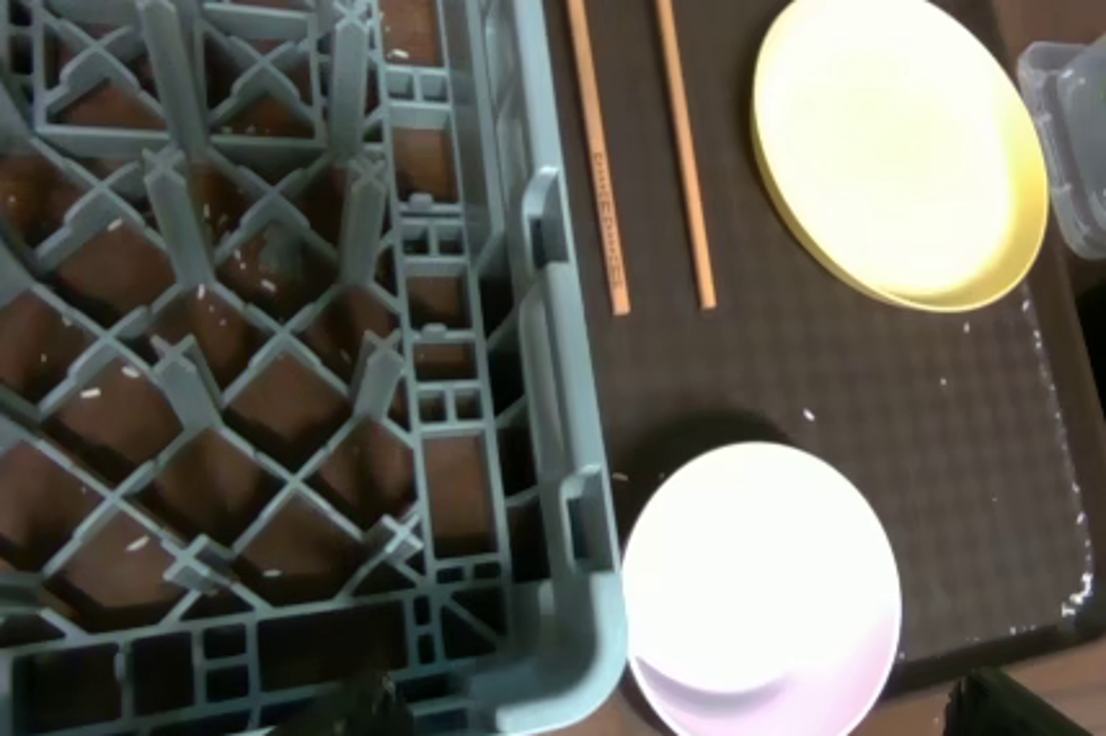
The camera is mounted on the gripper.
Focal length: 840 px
The yellow plate at 895,130: how wide? A rough figure will do. 18 cm.
Please report the distance between the lens and the yellow plate at 895,130. A rough figure will do. 45 cm.
